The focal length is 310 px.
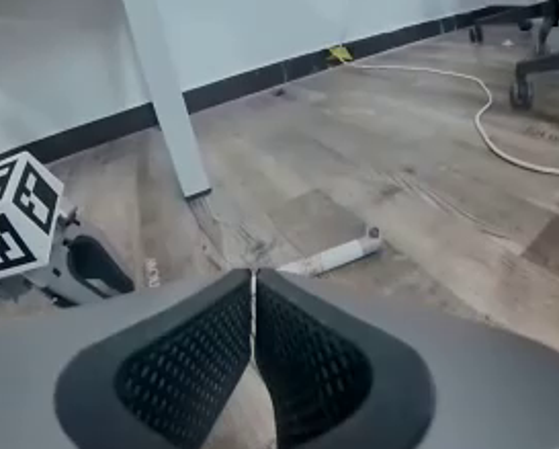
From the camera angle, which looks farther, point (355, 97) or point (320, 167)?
point (355, 97)

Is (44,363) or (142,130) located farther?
(142,130)

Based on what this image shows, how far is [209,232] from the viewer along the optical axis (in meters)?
0.49

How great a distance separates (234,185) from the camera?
0.59m

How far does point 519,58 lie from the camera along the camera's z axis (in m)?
0.85

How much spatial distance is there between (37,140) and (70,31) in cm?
38.7

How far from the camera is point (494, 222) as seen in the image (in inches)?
15.49

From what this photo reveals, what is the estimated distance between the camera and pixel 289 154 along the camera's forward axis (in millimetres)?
646

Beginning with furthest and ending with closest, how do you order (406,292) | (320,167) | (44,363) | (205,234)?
1. (320,167)
2. (205,234)
3. (406,292)
4. (44,363)

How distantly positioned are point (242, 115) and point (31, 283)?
0.77 metres

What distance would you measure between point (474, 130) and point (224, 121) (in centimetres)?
66.8

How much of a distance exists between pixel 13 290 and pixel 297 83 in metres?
1.06

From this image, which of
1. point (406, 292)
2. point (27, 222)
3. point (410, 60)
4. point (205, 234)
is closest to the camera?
point (27, 222)

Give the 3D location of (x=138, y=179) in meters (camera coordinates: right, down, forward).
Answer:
(-0.330, -0.093, 0.683)

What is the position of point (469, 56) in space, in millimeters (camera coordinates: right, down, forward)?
(747, -587, 967)

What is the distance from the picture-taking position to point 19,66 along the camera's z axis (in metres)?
0.70

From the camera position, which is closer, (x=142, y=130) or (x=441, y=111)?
(x=441, y=111)

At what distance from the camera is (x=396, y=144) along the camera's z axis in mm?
596

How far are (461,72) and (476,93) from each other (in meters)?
0.21

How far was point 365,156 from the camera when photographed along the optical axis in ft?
1.92

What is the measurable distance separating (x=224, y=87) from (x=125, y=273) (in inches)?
34.16

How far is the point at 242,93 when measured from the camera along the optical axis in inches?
42.12

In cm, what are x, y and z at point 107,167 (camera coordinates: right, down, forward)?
(-47.2, -13.7, 77.4)
